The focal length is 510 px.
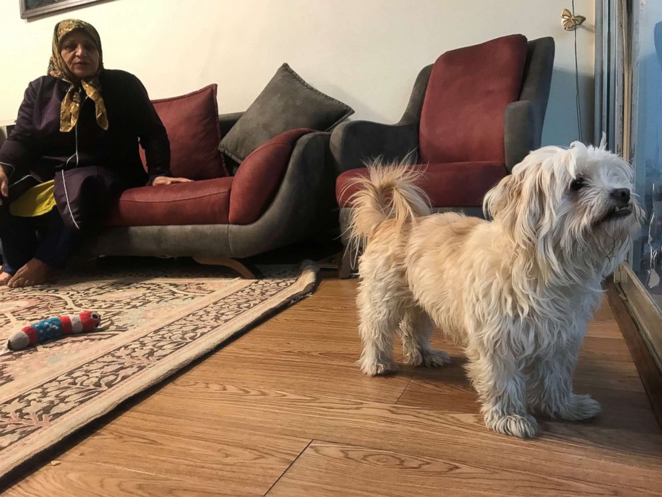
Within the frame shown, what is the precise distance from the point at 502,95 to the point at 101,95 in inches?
85.3

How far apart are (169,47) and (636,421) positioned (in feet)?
12.8

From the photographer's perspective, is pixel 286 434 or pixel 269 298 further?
pixel 269 298

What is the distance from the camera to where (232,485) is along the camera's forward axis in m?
0.94

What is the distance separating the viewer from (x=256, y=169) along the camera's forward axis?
2.40 meters

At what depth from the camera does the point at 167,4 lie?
3.84 meters

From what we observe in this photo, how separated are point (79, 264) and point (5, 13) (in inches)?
104

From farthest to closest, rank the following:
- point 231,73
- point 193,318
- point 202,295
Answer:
point 231,73, point 202,295, point 193,318

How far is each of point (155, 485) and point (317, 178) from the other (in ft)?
5.93

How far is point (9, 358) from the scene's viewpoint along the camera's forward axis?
5.24 ft

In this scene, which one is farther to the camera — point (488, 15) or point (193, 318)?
point (488, 15)

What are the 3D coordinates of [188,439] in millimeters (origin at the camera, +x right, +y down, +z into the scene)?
(-310, 415, 1106)

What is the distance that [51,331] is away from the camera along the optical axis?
5.68 feet

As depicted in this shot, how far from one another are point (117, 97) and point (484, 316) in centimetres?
259

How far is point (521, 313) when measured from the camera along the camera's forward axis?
100 centimetres

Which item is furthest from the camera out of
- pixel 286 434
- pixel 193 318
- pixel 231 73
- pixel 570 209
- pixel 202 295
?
pixel 231 73

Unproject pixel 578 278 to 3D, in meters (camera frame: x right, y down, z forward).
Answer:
(0.48, 0.06, 0.98)

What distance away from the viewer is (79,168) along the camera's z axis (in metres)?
2.72

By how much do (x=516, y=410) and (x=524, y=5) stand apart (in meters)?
2.56

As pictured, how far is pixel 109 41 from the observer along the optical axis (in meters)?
4.10

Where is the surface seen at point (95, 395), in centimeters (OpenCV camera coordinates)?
(-60, 37, 129)

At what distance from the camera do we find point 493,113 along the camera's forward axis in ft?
8.63

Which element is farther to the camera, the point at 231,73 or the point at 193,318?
the point at 231,73
